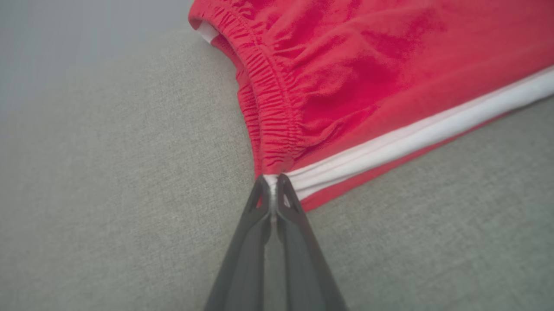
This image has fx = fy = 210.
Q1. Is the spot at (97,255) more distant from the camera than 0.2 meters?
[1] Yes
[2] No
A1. [2]

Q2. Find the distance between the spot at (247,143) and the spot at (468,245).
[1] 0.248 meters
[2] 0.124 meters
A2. [2]

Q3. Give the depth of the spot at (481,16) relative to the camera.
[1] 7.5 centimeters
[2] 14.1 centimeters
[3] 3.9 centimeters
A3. [2]

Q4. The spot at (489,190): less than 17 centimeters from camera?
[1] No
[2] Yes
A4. [2]

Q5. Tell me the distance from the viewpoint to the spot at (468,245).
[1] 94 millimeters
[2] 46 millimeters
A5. [1]

